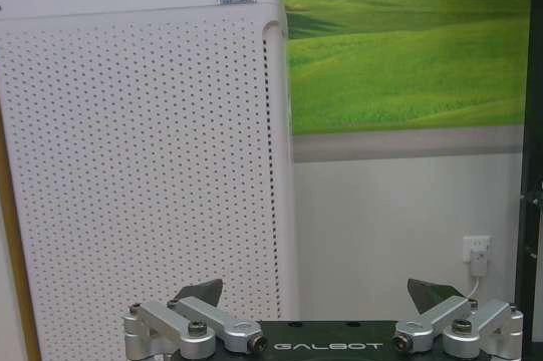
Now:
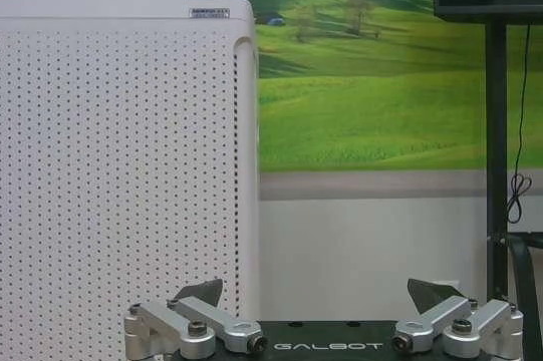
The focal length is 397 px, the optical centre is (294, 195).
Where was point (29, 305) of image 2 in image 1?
[99, 277]
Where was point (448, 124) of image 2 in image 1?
[486, 79]
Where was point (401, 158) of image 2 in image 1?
[436, 117]
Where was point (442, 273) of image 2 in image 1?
[473, 229]
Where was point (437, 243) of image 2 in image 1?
[469, 200]
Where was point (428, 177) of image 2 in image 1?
[462, 135]
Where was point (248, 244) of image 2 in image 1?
[284, 221]
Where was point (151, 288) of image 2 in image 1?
[200, 262]
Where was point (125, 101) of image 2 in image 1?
[162, 93]
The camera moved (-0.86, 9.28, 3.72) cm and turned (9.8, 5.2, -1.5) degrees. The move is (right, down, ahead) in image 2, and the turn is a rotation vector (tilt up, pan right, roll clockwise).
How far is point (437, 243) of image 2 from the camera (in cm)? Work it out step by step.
Same point in image 1: (469, 200)
Lens distortion: small
With the camera's turn undone = (469, 200) rotated by (-9.8, -5.2, 1.5) degrees = (429, 271)
Shift in y = 271 - 243 = 28 px
Pixels from centre = 271 - 195 = 76 px
Depth = (focal length × move down - pixels from centre × move ahead) / shift = (397 × 9.28 - 76 × 3.72) / 28 = (3684.16 - 282.72) / 28 = 3401.44 / 28 = 121.5 cm
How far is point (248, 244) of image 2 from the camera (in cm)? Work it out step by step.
Same point in image 1: (284, 221)
Lens distortion: small
With the camera's turn undone = (284, 221) rotated by (-9.8, -5.2, 1.5) degrees = (245, 290)
Shift in y = 290 - 244 = 46 px
Pixels from centre = 290 - 195 = 95 px
Depth = (focal length × move down - pixels from centre × move ahead) / shift = (397 × 9.28 - 95 × 3.72) / 46 = (3684.16 - 353.4) / 46 = 3330.76 / 46 = 72.4 cm
